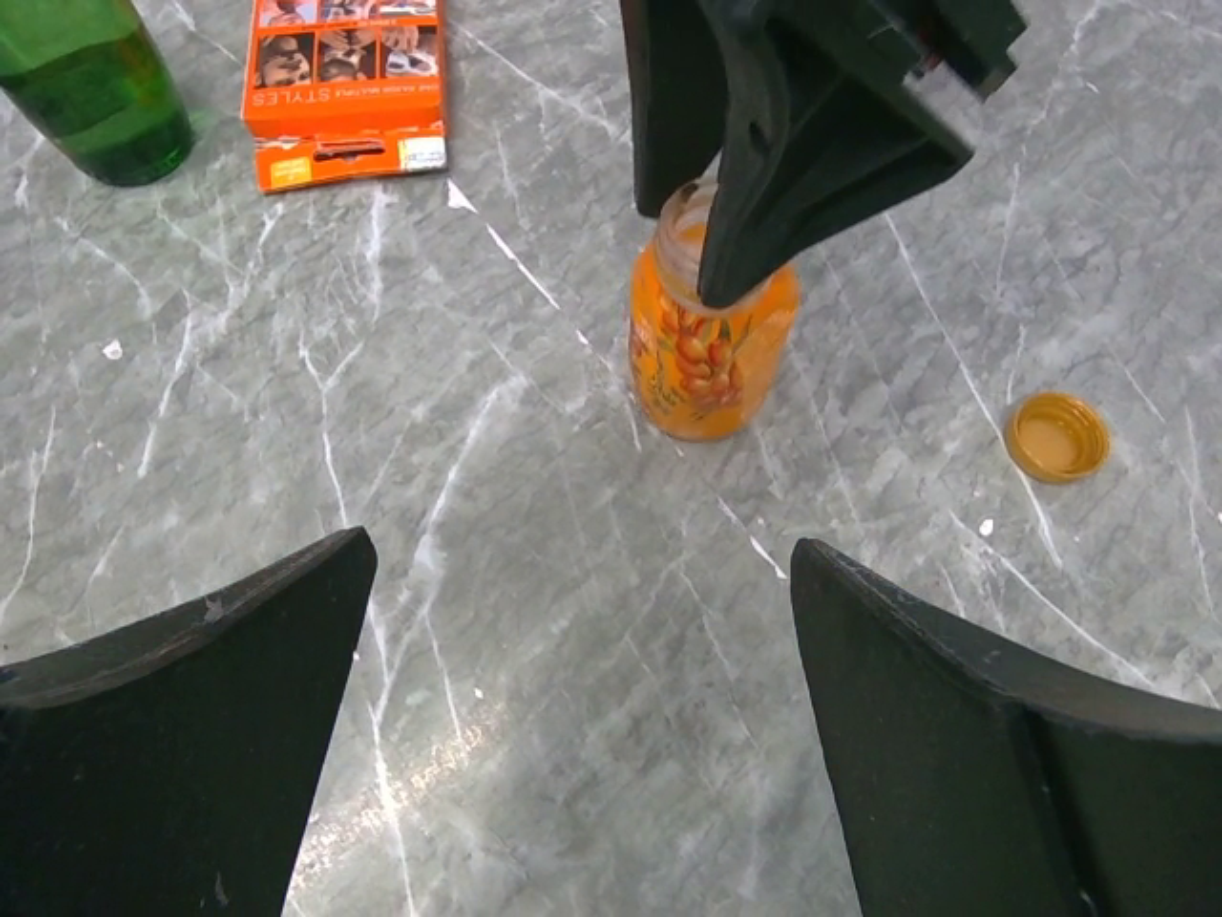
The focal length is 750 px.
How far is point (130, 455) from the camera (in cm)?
32.1
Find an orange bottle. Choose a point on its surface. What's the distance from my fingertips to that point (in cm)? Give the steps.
Where the fingertips would meet: at (578, 552), depth: about 14.9 cm
Orange bottle: at (707, 363), depth: about 26.7 cm
Ahead = object depth - fingertip depth = 26.7 - 14.9 = 11.8 cm
Right of the fingertips: about 4.1 cm
Down from the fingertips: about -5.3 cm
Straight-line distance = sqrt(ahead^2 + right^2 + down^2) = sqrt(11.8^2 + 4.1^2 + (-5.3)^2) = 13.6 cm
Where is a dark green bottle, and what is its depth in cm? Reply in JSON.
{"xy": [83, 67], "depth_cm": 32.4}
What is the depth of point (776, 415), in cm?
33.5
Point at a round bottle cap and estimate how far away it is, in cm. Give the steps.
Position in the image: (1058, 440)
Edges: (1021, 403), (1091, 473)
Size in the image = sqrt((1091 - 1021)^2 + (473 - 403)^2) = 99 px
Actual size: about 4.2 cm
Depth = focal length * actual size / size in the image = 750 * 4.2 / 99 = 31.8 cm
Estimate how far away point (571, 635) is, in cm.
29.5
